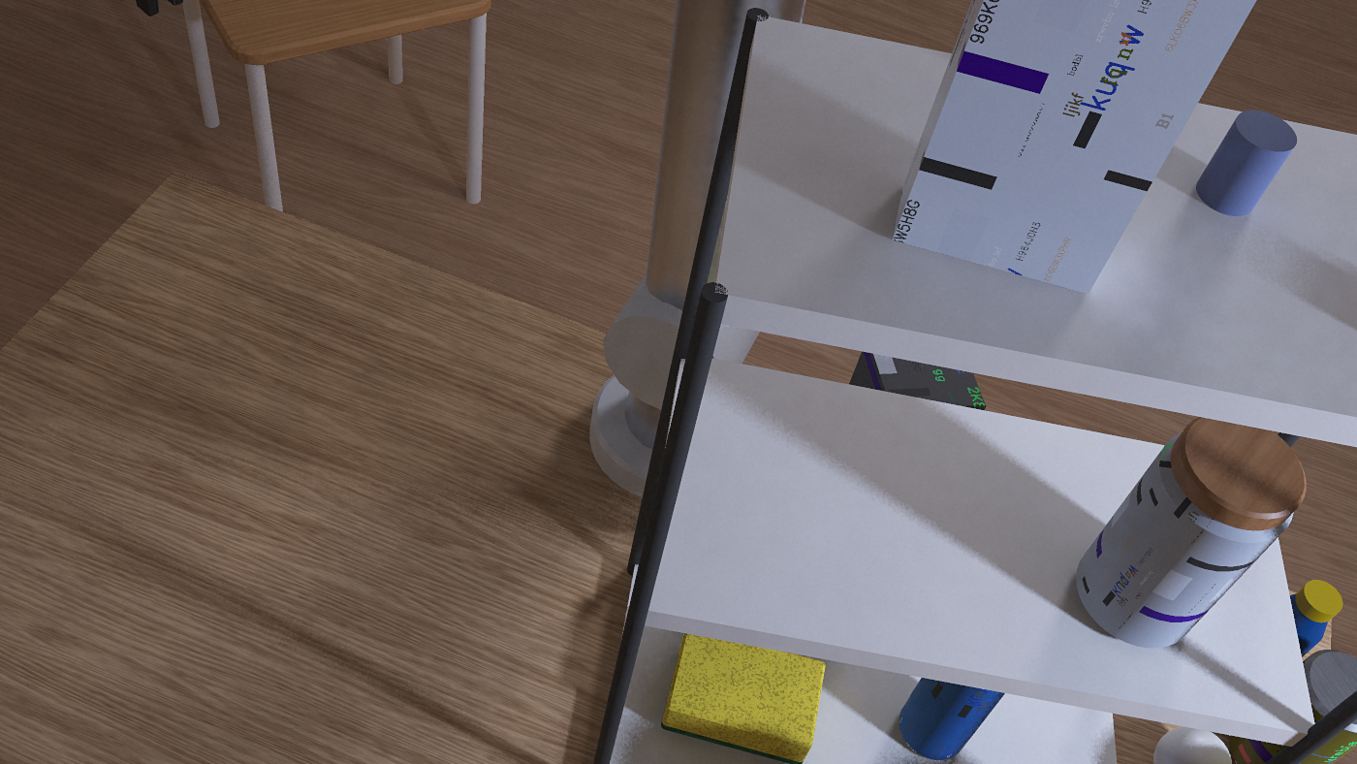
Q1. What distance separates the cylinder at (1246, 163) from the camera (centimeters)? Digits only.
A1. 57.4

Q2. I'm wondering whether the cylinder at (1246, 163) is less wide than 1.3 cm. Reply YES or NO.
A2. NO.

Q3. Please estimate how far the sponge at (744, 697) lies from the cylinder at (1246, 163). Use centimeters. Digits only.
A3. 53.5

